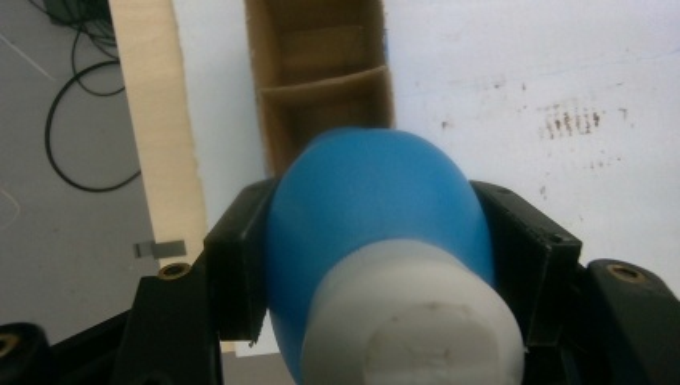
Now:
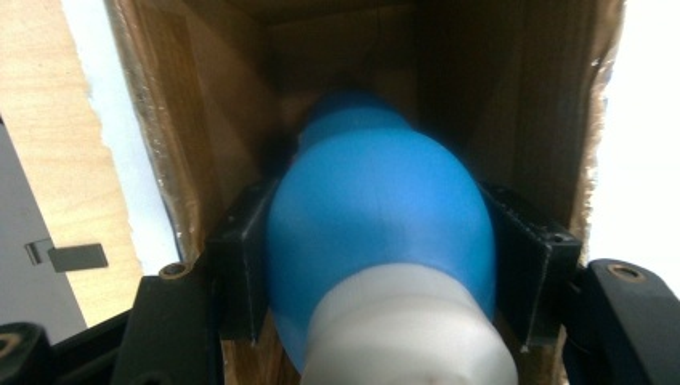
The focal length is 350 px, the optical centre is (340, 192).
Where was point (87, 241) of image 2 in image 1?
[176, 238]
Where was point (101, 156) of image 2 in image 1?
[195, 184]
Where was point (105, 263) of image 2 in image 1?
[184, 253]
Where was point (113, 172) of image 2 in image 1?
[199, 194]
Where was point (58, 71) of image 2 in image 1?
[178, 137]
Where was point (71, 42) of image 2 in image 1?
[188, 122]
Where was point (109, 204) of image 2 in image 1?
[194, 214]
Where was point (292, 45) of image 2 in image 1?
[307, 123]
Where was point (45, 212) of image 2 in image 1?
[154, 219]
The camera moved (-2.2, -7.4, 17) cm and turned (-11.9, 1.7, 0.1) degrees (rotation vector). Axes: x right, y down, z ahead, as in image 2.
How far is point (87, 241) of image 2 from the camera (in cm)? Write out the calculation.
Match in image 1: (176, 238)
Lens distortion: small
Corrected for the turn = (176, 238) rotated by (11.9, -1.7, -0.1) degrees = (164, 165)
Disparity in x = 164 − 87 = 77 px
Pixels from centre = 164 − 340 = -176 px
Depth = (focal length × move right − pixels from centre × move ahead) ÷ disparity = (350 × (-2.2) − (-176) × 17) ÷ 77 = (-770 − (-2992)) ÷ 77 = 2222 ÷ 77 = 28.9 cm
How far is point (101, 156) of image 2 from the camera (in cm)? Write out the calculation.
Match in image 1: (195, 184)
Lens distortion: small
Corrected for the turn = (195, 184) rotated by (11.9, -1.7, -0.1) degrees = (178, 110)
Disparity in x = 178 − 101 = 77 px
Pixels from centre = 178 − 340 = -162 px
Depth = (focal length × move right − pixels from centre × move ahead) ÷ disparity = (350 × (-2.2) − (-162) × 17) ÷ 77 = (-770 − (-2754)) ÷ 77 = 1984 ÷ 77 = 25.8 cm
